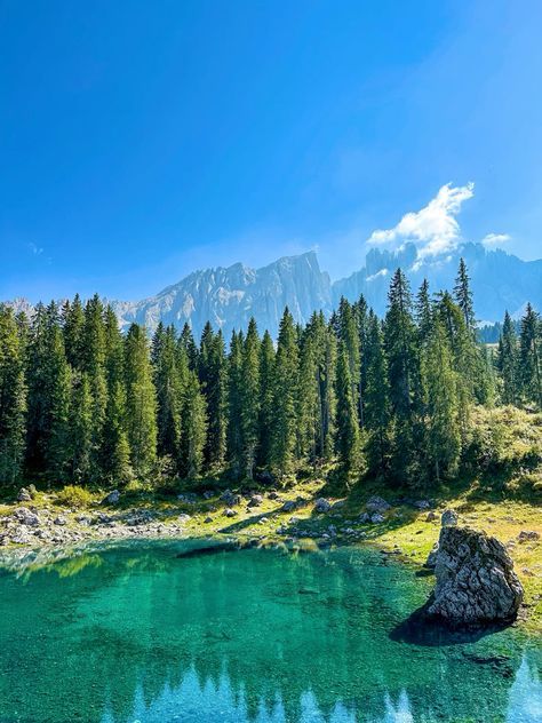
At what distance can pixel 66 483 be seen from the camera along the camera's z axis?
69.2 metres

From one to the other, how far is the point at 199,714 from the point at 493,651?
1291 cm

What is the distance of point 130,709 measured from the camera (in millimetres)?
19109

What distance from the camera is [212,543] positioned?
5062cm

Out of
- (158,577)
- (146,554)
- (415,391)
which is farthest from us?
(415,391)

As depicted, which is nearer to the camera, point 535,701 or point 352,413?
point 535,701

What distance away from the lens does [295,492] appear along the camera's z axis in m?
69.0

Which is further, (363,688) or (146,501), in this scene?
(146,501)

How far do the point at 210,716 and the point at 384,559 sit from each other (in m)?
24.3

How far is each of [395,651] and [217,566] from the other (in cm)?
2134

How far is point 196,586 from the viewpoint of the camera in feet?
121

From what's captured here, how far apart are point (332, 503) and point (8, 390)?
47263 millimetres

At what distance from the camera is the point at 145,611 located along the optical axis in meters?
31.3

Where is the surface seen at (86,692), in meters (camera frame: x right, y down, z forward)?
(-7.29, 13.06, 20.41)

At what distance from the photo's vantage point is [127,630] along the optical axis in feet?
90.9

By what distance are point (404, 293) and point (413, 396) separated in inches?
523

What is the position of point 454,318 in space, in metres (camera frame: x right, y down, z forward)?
(26.69, -6.24, 75.19)

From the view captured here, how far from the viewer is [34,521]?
179 feet

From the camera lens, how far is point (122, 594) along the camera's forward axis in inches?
1380

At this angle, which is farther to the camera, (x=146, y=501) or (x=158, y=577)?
(x=146, y=501)

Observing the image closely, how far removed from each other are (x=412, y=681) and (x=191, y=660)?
9.76 m

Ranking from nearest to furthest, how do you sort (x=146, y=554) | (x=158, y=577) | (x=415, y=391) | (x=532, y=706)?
1. (x=532, y=706)
2. (x=158, y=577)
3. (x=146, y=554)
4. (x=415, y=391)

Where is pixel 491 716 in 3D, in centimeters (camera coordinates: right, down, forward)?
(754, 1216, 1770)
